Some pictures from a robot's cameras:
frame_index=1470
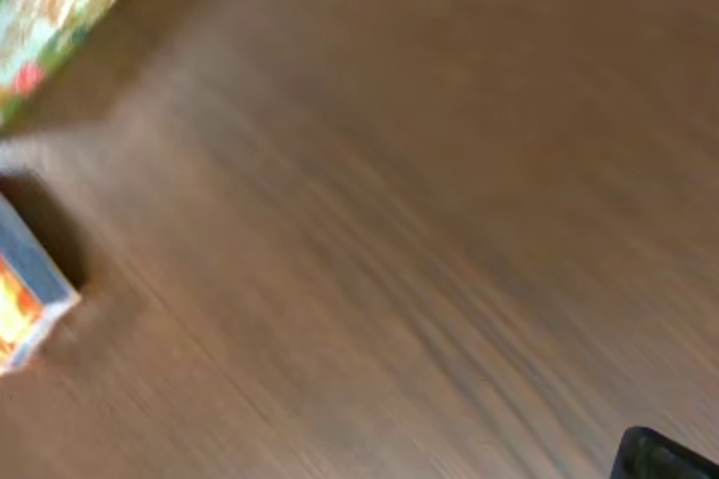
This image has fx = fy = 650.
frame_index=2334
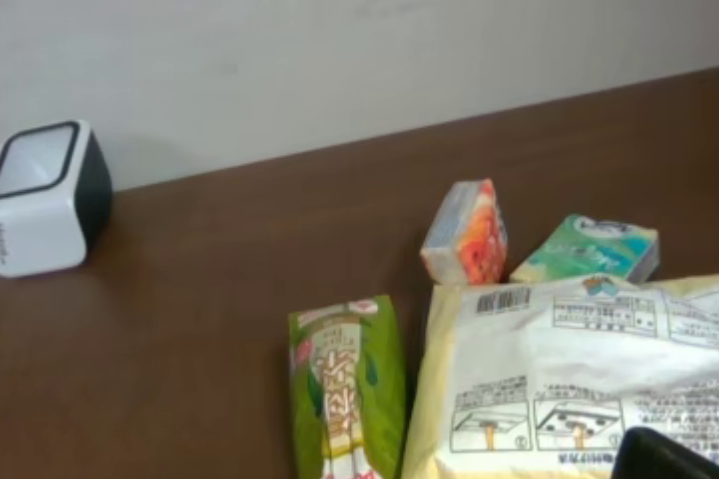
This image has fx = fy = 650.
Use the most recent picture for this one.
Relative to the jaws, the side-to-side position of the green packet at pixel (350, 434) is 2 centimetres to the right.
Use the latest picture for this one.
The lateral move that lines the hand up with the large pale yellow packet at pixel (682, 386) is 15 centimetres to the right.
